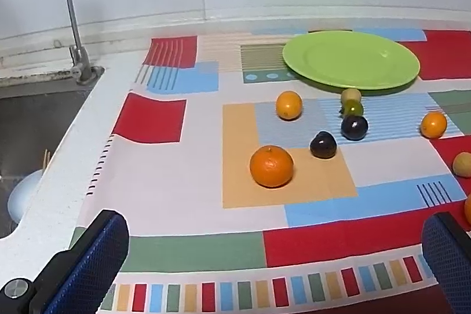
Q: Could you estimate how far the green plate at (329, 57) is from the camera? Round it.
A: About 58 centimeters
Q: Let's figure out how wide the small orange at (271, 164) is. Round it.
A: About 4 centimeters
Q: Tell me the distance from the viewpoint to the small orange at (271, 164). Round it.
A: About 33 centimeters
